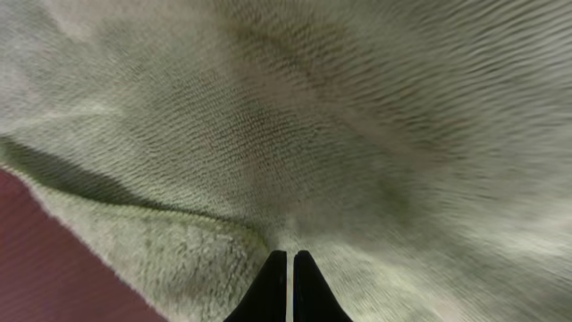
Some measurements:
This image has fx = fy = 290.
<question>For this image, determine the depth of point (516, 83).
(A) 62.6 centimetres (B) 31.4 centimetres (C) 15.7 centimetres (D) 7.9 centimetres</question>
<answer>(D)</answer>
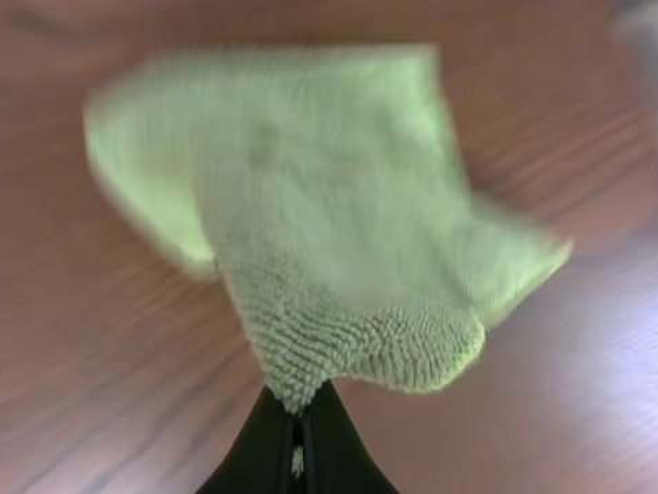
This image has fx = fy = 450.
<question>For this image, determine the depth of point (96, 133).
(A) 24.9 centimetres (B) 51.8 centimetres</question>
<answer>(A)</answer>
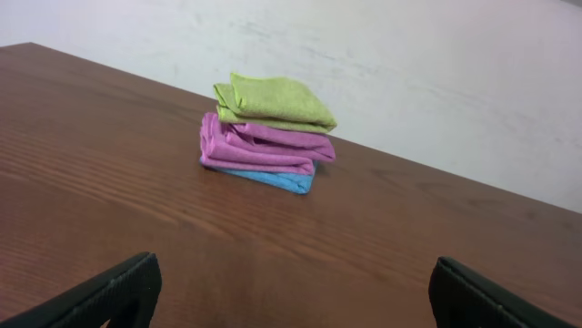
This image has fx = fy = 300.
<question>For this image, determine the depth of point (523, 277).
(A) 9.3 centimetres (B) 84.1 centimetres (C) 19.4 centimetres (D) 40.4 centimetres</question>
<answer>(D)</answer>
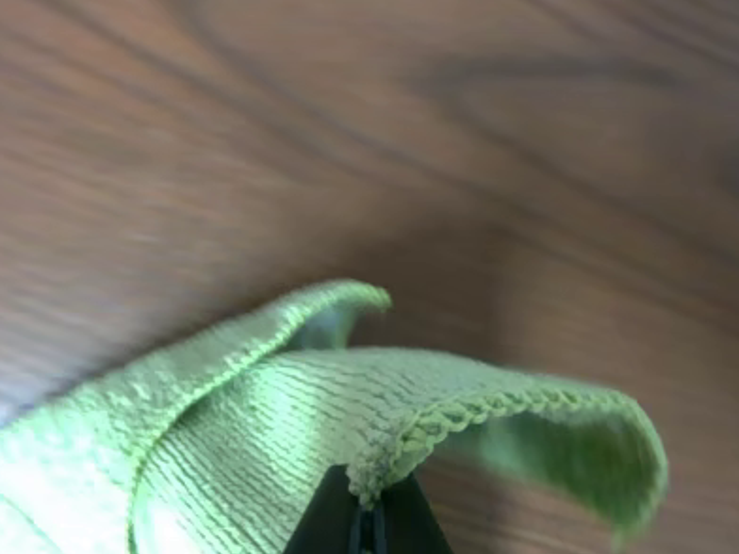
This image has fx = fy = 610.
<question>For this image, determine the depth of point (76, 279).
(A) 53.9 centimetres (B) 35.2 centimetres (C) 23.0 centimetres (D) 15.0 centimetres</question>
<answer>(C)</answer>
